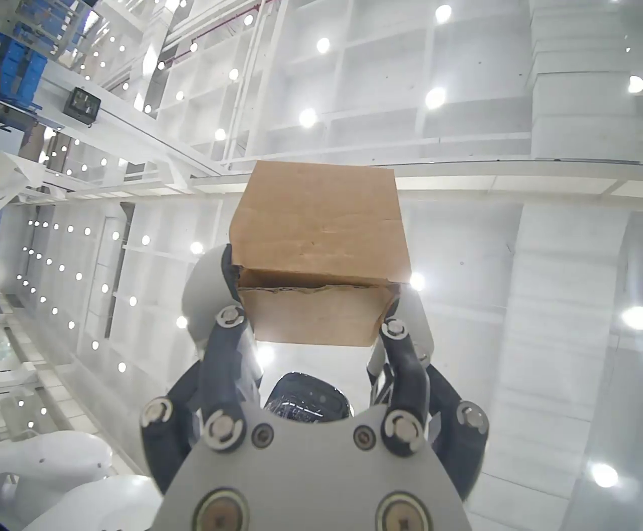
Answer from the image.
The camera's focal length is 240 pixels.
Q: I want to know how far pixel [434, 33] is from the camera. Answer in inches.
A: 253.6
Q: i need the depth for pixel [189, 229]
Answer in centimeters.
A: 1017.8
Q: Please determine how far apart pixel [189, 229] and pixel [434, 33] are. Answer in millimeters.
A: 10884
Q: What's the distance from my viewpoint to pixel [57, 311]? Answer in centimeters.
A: 1336.1
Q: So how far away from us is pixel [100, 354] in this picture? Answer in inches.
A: 463.8
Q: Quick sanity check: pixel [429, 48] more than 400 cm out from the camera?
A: yep
